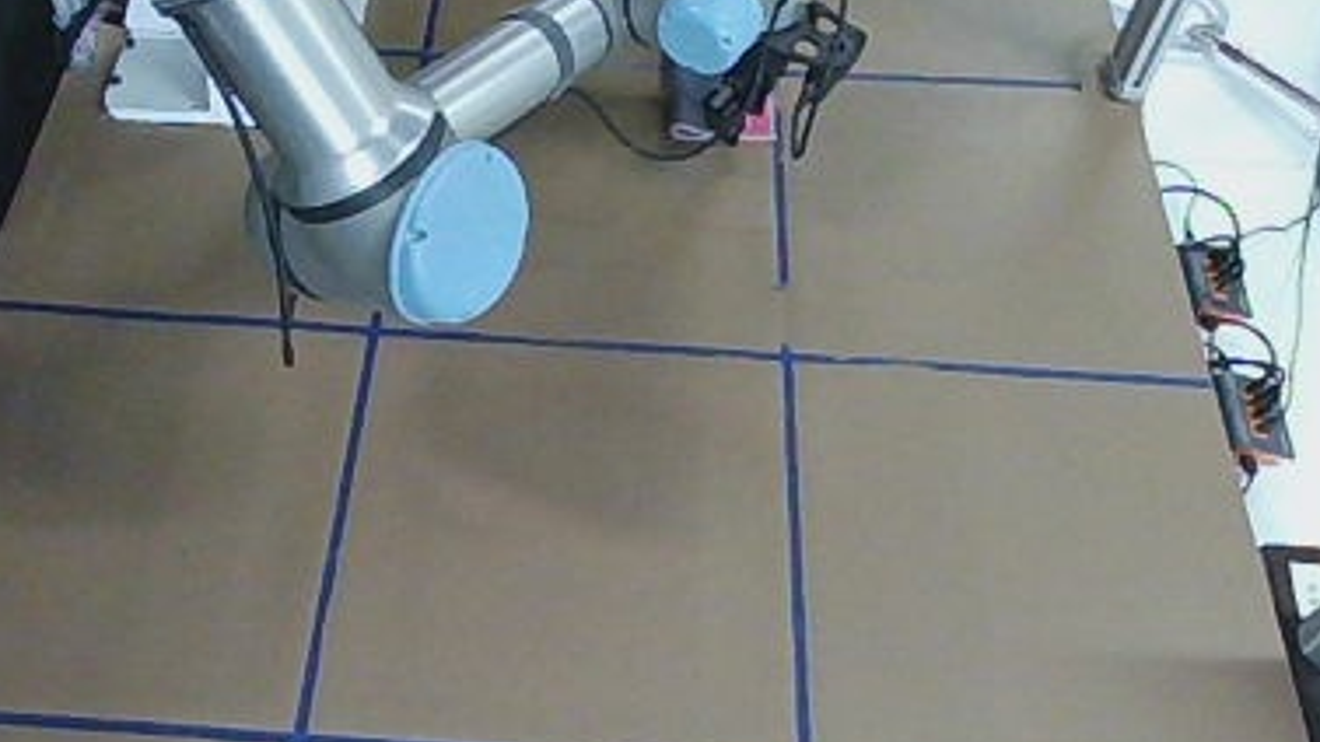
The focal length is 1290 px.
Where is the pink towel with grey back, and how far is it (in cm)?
(765, 124), 139.7 cm
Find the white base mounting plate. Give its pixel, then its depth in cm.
(148, 75), 142.4 cm
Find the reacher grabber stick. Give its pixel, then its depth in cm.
(1206, 19), 164.9 cm
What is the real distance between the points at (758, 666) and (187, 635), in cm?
47.0
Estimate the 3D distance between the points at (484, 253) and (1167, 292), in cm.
79.9
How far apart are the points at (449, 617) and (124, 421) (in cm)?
36.5
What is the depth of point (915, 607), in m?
1.085
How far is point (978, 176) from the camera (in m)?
1.374
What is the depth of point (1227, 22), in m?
1.645
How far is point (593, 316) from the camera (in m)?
1.263
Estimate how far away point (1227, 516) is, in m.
1.139
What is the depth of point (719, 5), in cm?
103.7
